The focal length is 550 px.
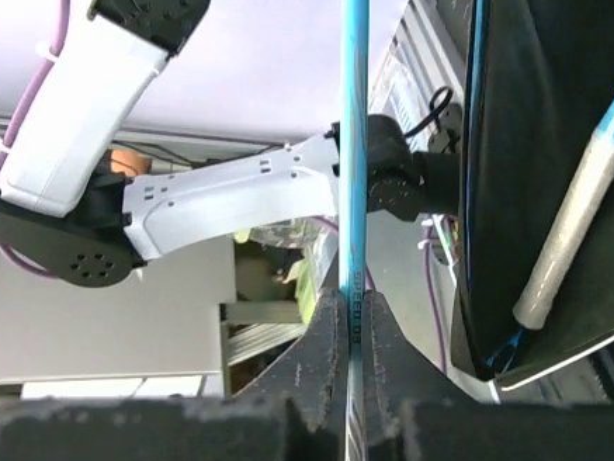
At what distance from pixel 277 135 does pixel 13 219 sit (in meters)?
0.506

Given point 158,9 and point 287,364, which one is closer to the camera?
point 287,364

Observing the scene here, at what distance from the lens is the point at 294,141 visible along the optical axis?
90.8 cm

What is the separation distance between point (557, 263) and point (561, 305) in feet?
0.096

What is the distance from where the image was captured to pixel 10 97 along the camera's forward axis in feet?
2.515

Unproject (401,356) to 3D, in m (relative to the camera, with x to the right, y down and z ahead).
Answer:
(0.016, 0.021, 0.092)

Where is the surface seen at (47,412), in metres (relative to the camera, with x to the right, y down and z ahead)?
(-0.016, 0.011, 0.035)

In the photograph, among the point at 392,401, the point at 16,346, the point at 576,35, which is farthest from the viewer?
the point at 16,346

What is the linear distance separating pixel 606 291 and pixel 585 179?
0.071 metres

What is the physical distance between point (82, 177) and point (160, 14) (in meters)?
0.154

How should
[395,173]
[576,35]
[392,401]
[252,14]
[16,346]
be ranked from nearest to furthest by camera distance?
[392,401]
[576,35]
[395,173]
[252,14]
[16,346]

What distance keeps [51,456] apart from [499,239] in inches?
13.36

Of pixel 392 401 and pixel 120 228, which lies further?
pixel 120 228

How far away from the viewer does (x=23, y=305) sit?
218.4cm

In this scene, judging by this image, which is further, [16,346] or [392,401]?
[16,346]

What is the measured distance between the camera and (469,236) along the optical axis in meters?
0.334

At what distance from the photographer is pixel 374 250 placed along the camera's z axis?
79.6cm

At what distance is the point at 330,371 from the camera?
0.286 feet

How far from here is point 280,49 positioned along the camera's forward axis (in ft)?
2.492

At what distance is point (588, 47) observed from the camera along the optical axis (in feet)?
0.957

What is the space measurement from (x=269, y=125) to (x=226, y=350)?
166.2cm

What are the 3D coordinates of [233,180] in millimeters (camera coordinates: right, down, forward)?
(-62, -43, 485)

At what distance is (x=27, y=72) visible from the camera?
0.736 metres
